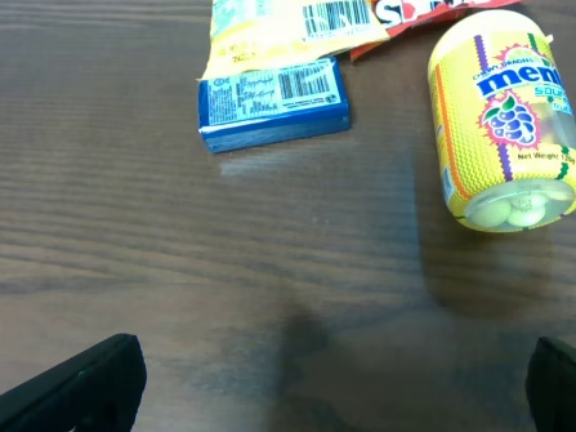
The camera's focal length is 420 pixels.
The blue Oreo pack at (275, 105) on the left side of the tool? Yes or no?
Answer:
Yes.
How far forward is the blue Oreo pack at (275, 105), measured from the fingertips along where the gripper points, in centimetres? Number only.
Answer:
14.5
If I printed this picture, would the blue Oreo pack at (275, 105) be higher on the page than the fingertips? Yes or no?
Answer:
Yes.
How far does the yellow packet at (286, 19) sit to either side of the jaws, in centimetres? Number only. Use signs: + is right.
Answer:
-2.5
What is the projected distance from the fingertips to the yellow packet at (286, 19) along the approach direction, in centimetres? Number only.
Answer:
18.7
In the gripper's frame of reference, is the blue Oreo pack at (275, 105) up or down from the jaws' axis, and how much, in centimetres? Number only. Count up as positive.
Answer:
2.6
